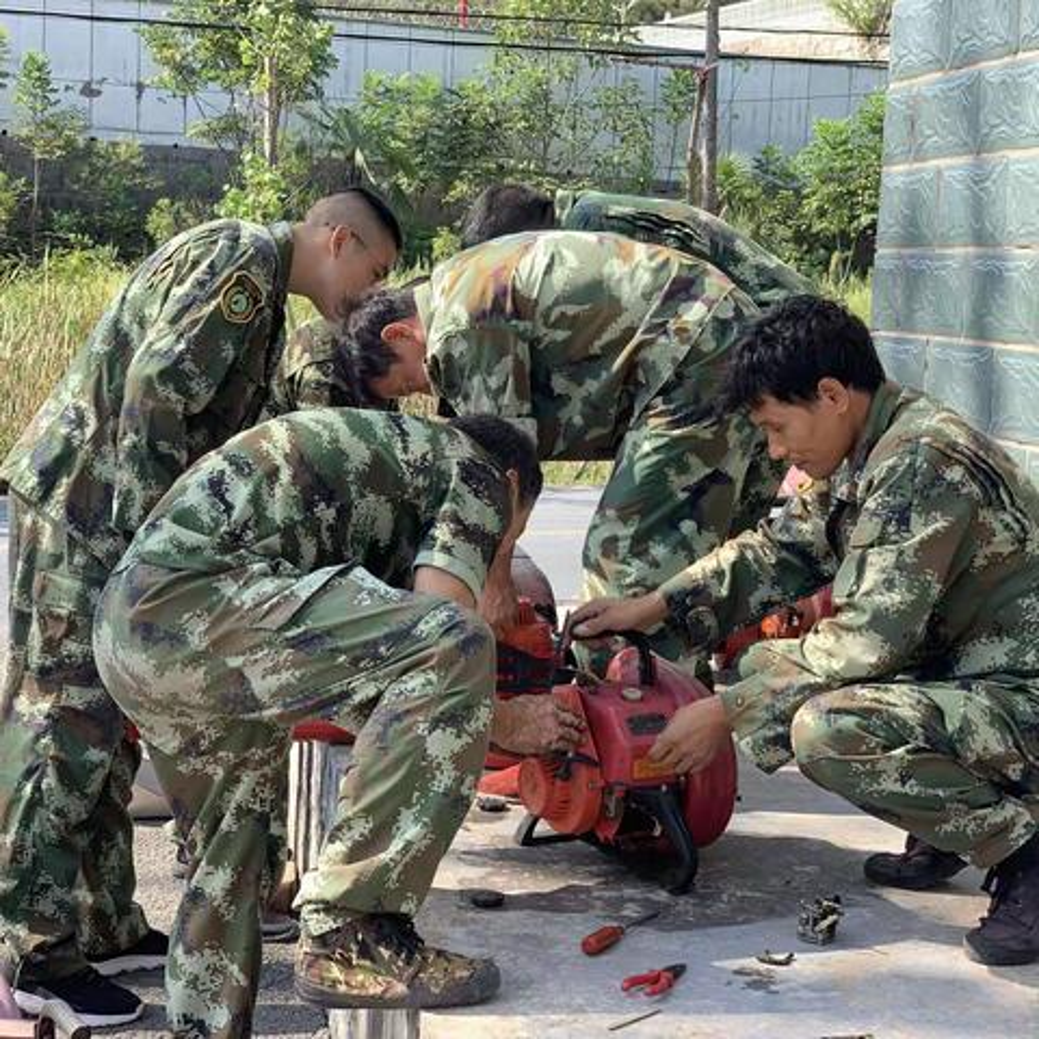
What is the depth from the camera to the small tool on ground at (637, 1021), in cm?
344.9
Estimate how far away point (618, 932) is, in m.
3.837
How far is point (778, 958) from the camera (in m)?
3.775
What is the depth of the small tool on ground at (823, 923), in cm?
391.0
